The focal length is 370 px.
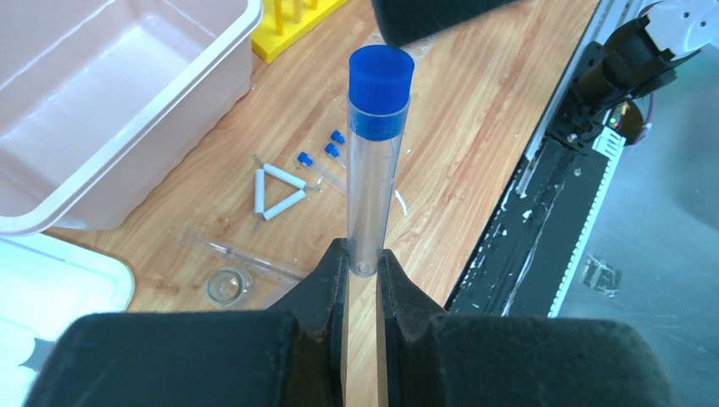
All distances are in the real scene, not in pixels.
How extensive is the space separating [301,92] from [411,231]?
0.757 ft

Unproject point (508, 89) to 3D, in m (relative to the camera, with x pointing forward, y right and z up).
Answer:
(0.540, 0.211, 0.175)

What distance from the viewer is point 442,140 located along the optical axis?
50.0cm

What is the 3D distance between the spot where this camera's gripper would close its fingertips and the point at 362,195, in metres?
0.057

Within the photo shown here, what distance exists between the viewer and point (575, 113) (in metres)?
0.538

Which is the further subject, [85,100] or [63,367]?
[85,100]

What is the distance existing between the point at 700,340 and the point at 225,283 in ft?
2.046

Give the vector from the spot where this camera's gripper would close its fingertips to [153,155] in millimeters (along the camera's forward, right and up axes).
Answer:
(205, -207, 69)

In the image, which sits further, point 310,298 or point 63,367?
point 310,298

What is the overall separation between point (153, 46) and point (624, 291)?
2.281 feet

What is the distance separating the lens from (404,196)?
1.546ft

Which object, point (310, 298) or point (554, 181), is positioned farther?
point (554, 181)

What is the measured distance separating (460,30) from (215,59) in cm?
38.6

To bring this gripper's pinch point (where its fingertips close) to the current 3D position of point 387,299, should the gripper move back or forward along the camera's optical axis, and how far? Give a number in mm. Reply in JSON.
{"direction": "back", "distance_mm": 56}

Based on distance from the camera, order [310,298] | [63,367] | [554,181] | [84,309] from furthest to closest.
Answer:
1. [554,181]
2. [84,309]
3. [310,298]
4. [63,367]

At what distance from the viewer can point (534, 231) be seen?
49.0 cm

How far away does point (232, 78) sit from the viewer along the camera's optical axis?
0.394 m

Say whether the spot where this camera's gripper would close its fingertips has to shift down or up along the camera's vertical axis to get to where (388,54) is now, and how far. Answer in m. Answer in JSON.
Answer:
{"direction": "up", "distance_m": 0.048}

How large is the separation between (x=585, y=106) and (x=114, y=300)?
2.159ft

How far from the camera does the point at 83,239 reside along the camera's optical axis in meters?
0.395

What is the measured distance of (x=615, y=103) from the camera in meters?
0.513

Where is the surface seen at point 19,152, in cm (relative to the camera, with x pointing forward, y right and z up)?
(40.0, -38.4, 6.1)

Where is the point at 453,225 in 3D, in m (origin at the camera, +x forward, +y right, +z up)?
(0.473, 0.113, -0.023)

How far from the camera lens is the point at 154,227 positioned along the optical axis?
0.410 metres

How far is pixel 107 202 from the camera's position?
337 millimetres

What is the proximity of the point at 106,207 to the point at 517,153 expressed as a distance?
0.498 metres

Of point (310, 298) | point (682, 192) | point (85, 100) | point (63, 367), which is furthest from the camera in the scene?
point (682, 192)
